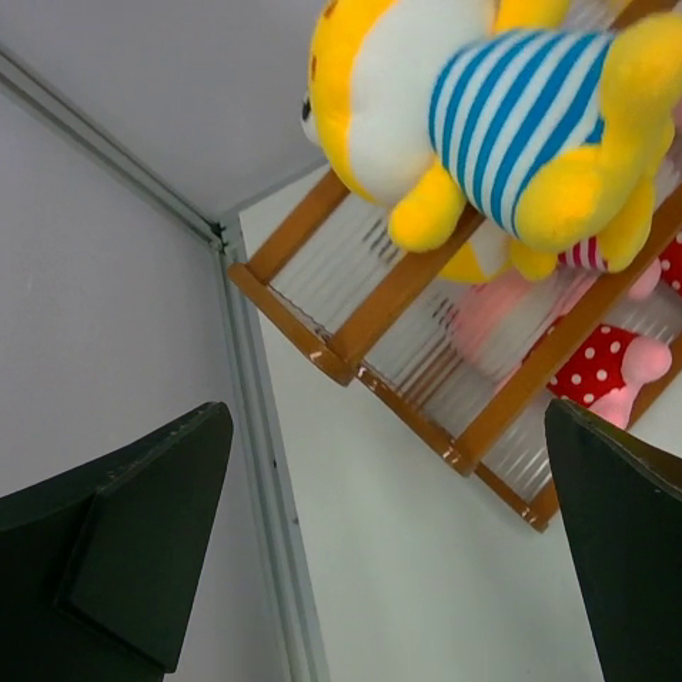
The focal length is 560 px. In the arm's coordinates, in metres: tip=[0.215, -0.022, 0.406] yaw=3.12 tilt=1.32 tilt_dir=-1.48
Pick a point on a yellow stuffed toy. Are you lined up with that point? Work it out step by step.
Yellow stuffed toy: pixel (447, 103)
Going straight down, the gripper lands at: (569, 540)
Offset right in the image ~ 0.010 m, ignoring height (the point only appears left of the landing spot because of the viewpoint)
Offset up in the image ~ 0.155 m
Image right, in the arm's axes = (cos(yaw), sin(yaw)) = (cos(3.12), sin(3.12)) = (-1.000, 0.022)
Image up, in the arm's axes = (-sin(yaw), cos(yaw)) = (-0.022, -1.000)
Move = offset right * image right + offset up * image up = 0.010 * (-1.000, 0.022) + 0.155 * (-0.022, -1.000) = (-0.013, -0.155) m
Target = tip + move = (0.215, -0.022) + (-0.013, -0.155) = (0.202, -0.177) m
Distance to move = sqrt((-0.013)**2 + (-0.155)**2) = 0.156 m
Lined up (within 0.02 m)? 0.156 >= 0.02, so no
